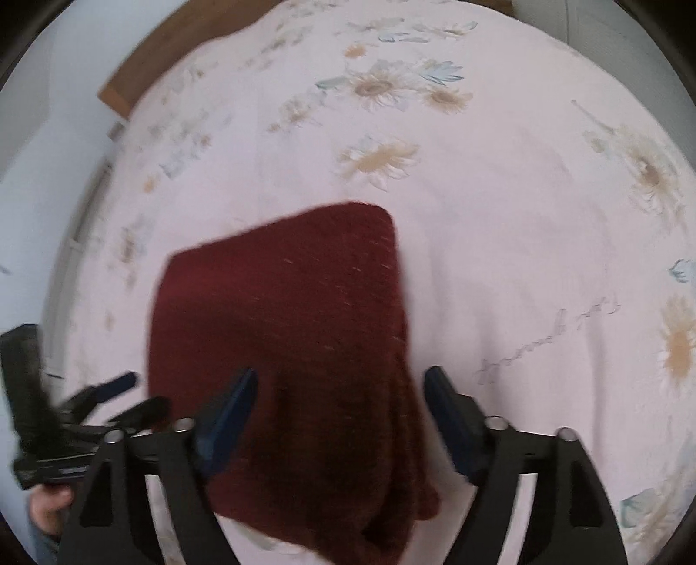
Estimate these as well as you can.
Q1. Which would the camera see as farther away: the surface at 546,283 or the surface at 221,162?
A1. The surface at 221,162

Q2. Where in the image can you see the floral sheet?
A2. 522,243

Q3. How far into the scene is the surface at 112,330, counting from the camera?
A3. Approx. 378 millimeters

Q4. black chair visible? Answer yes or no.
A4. No

